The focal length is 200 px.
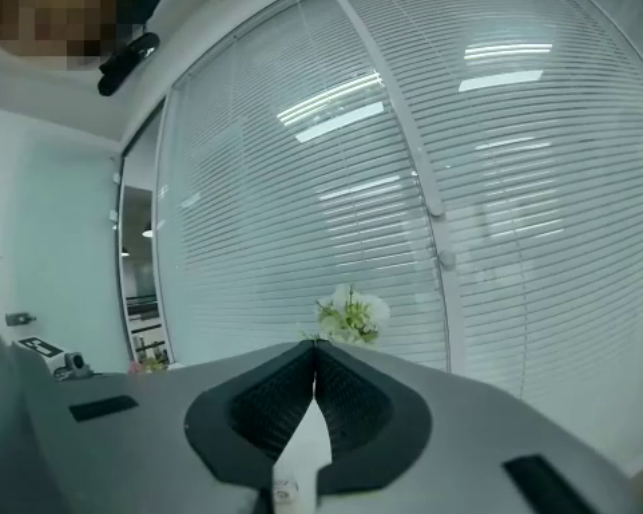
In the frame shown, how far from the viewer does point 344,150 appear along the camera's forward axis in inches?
18.50

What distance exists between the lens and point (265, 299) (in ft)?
1.87

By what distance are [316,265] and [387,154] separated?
322 millimetres

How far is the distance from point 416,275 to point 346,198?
237 mm

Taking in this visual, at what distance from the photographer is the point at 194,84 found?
31.13 inches

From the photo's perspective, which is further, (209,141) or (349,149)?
(209,141)

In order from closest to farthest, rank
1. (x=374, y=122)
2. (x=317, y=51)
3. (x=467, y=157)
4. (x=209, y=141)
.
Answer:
(x=467, y=157) → (x=374, y=122) → (x=317, y=51) → (x=209, y=141)

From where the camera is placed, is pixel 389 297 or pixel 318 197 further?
pixel 318 197

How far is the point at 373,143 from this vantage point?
0.44 meters

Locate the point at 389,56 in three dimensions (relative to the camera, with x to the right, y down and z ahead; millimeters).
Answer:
(198, -556, 395)

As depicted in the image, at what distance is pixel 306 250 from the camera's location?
51.6cm

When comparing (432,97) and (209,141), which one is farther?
(209,141)

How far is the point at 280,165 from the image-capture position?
549mm

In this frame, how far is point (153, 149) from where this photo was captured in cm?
124.5

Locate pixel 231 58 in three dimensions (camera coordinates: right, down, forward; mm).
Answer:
(-447, -979, 674)

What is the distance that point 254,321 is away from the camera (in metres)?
0.59

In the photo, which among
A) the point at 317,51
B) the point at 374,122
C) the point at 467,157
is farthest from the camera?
the point at 317,51

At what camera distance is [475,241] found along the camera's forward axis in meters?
0.36

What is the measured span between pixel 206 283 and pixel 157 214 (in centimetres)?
53.3

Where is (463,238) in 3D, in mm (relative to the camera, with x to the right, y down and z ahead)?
(291, -32, 365)

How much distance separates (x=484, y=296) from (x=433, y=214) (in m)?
0.20

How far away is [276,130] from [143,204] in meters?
2.01

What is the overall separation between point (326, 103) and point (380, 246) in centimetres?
43.5
